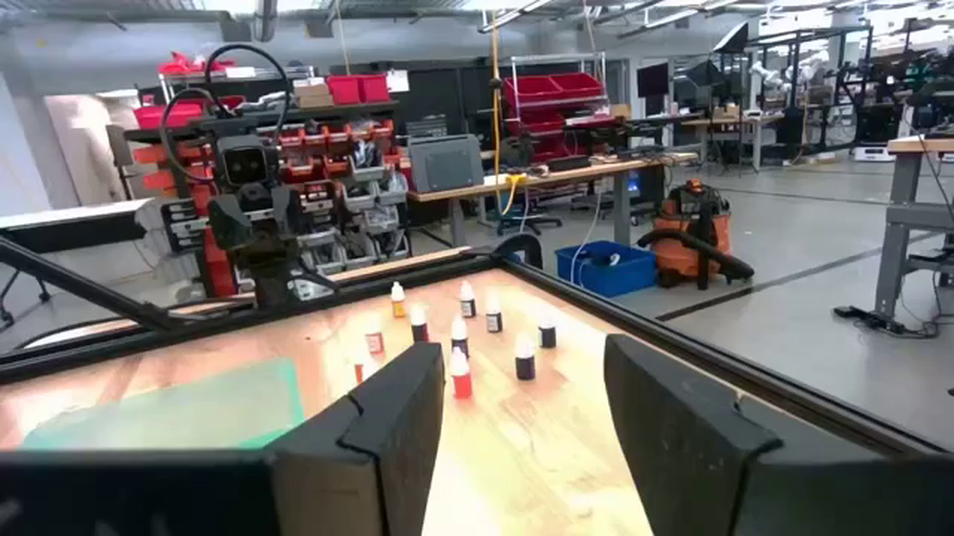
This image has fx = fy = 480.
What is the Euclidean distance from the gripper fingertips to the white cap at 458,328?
16.6 inches
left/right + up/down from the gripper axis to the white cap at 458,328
1.4 inches to the left, 7.4 inches down
